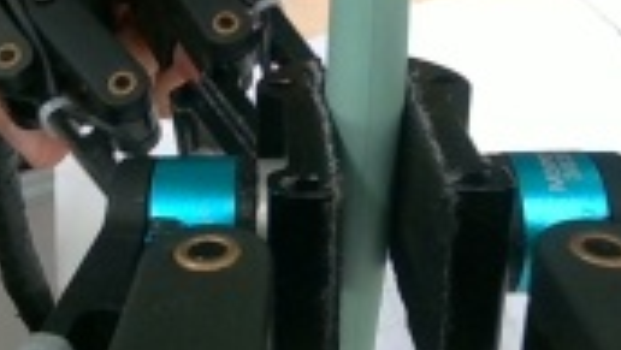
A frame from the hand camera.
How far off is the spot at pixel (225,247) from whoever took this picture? around 7.1 cm
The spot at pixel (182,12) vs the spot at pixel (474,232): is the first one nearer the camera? nope
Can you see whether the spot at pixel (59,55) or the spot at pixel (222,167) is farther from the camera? the spot at pixel (59,55)
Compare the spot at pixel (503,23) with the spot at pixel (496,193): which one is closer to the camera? the spot at pixel (496,193)
